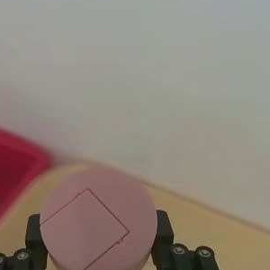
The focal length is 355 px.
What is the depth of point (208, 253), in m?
0.15
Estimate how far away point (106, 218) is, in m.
0.16
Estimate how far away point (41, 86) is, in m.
0.31
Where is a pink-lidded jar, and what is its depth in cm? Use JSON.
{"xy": [99, 232], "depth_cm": 15.4}
